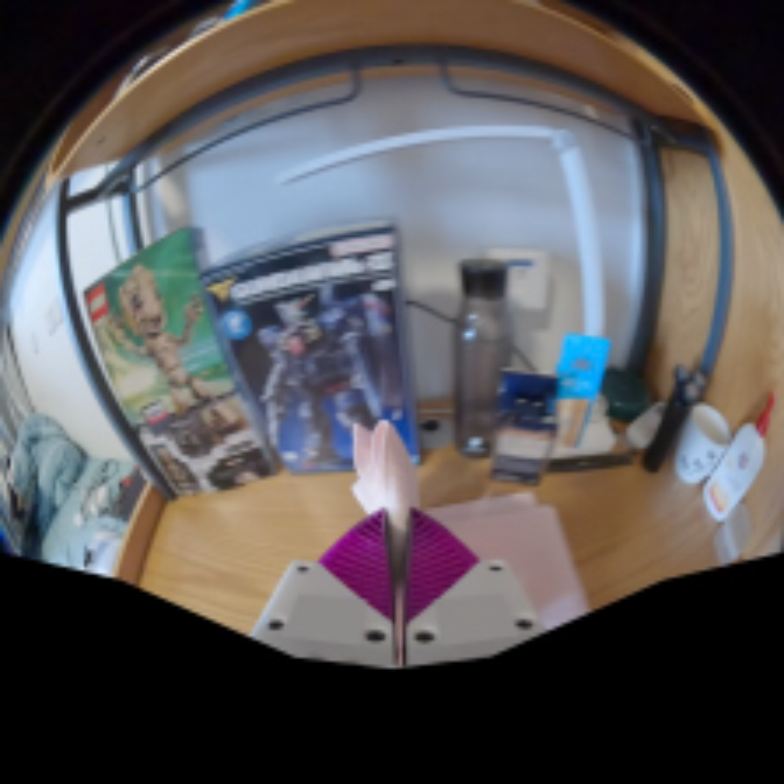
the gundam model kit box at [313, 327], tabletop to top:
30.4 cm
